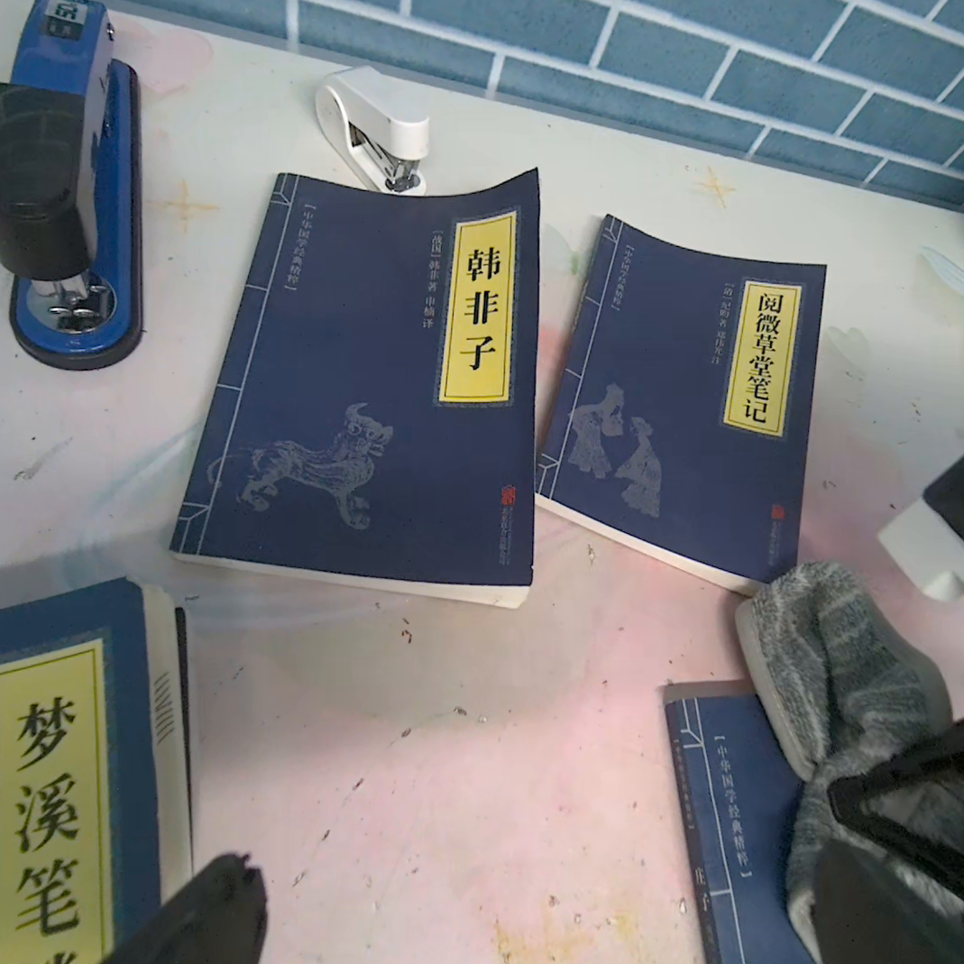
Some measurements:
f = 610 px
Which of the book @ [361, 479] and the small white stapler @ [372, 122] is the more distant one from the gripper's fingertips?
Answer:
The small white stapler
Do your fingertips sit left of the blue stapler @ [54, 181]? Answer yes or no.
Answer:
No
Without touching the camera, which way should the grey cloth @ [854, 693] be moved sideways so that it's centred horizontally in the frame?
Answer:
Left
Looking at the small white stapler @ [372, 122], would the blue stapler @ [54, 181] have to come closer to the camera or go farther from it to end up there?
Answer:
Farther
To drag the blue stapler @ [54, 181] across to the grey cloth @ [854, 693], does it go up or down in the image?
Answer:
Down
